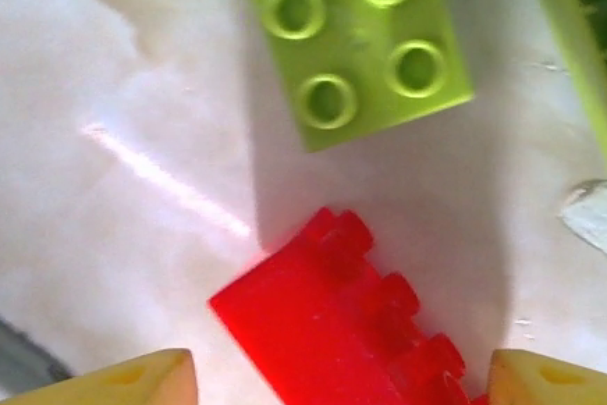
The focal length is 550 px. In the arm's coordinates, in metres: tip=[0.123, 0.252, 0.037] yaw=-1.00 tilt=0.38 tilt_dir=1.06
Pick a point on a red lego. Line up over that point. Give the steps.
Red lego: pixel (326, 327)
Spot straight below the gripper: (345, 371)
Error right in the image ≈ -0.003 m
Error up in the image ≈ 0.008 m
Image right, in the arm's axes = (cos(yaw), sin(yaw)) = (cos(-1.00), sin(-1.00)) = (0.540, -0.841)
Image up, in the arm's axes = (-sin(yaw), cos(yaw)) = (0.841, 0.540)
Move = error right × image right + error up × image up = -0.003 × (0.540, -0.841) + 0.008 × (0.841, 0.540) = (0.005, 0.007) m
Target = tip + move = (0.123, 0.252) + (0.005, 0.007) = (0.128, 0.259) m
Distance to move = √(0.005² + 0.007²) = 0.009 m
Lined up already (within 0.02 m)? 0.009 < 0.02, so yes
